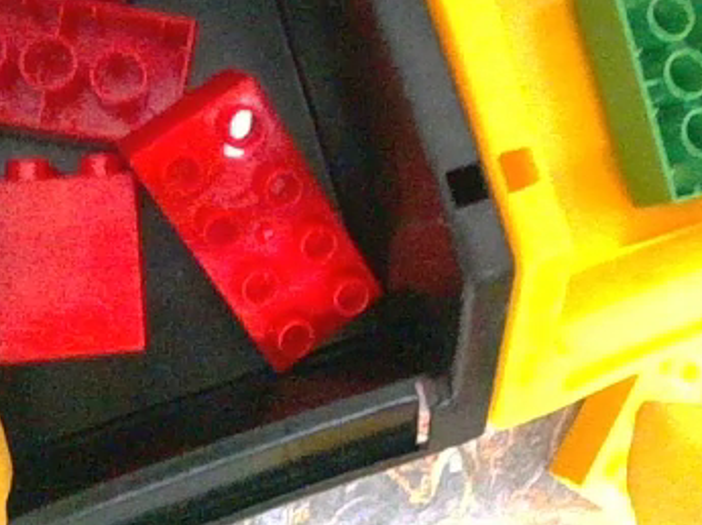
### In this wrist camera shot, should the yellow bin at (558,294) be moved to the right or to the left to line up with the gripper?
left

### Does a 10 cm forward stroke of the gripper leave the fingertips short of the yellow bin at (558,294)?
no

